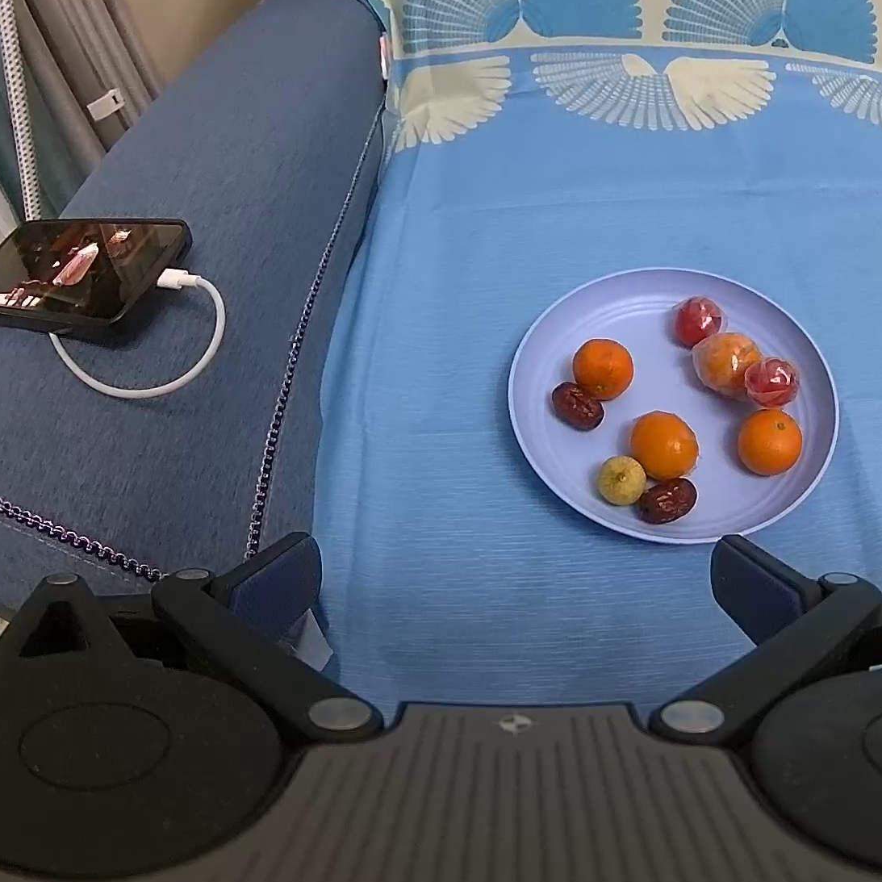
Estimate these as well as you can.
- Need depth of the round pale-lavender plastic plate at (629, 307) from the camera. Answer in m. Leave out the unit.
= 0.397
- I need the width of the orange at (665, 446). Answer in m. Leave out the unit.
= 0.040
